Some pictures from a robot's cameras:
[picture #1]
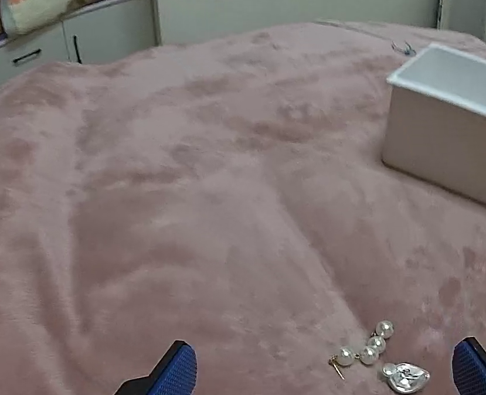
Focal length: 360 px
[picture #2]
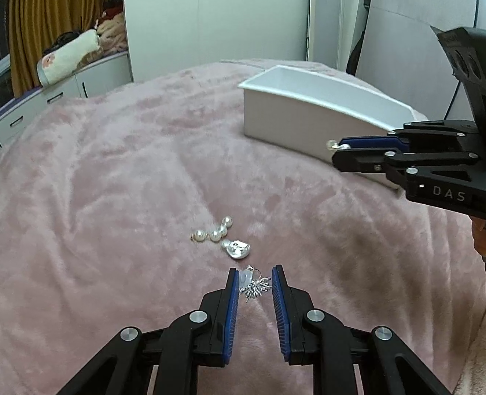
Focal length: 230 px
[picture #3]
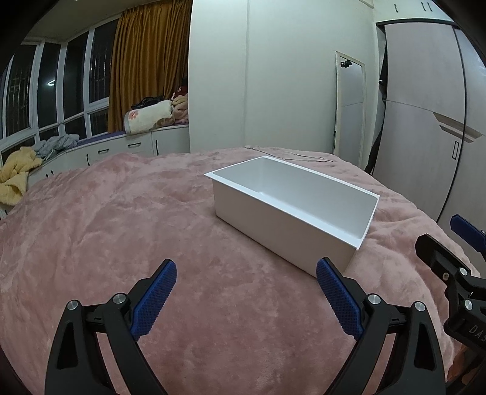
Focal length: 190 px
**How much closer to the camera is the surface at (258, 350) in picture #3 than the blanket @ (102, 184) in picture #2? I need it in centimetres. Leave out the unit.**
9.3

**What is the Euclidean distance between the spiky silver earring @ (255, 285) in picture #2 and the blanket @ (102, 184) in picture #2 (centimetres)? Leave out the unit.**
23.3

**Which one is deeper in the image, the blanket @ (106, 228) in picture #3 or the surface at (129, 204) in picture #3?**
surface at (129, 204) in picture #3

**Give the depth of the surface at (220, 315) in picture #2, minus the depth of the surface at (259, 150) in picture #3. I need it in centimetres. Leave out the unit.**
-67.9

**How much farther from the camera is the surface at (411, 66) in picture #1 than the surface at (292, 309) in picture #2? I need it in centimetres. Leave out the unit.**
24.0

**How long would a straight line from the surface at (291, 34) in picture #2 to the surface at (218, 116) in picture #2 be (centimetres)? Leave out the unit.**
136.5

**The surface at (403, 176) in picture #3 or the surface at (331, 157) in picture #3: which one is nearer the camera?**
surface at (331, 157) in picture #3

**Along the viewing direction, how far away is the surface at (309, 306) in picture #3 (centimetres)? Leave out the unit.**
21.4

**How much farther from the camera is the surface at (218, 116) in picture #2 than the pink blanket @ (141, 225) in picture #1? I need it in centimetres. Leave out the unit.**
14.8

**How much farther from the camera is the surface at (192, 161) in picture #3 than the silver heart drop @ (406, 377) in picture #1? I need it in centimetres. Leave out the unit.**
48.4

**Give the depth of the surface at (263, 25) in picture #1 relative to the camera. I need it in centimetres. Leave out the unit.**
118.3

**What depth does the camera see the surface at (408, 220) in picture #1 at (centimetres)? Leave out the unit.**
27.3

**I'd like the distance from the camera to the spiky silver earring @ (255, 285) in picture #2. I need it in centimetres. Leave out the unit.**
20.0

